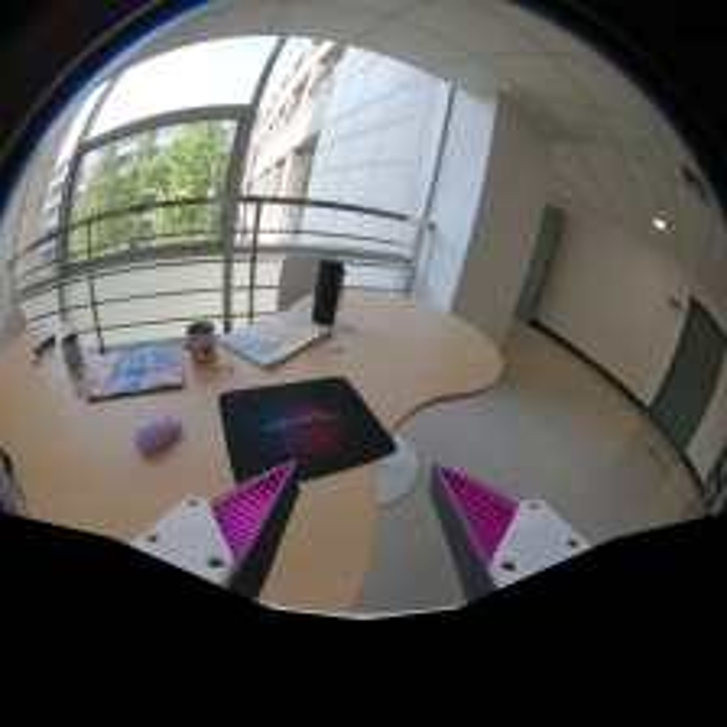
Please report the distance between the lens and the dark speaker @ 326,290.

~874 millimeters

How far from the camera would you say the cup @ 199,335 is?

~571 millimeters

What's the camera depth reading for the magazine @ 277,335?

~778 millimeters

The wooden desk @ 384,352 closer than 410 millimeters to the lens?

No

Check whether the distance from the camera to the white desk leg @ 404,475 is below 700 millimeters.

No

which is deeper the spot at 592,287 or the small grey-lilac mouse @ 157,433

The spot at 592,287

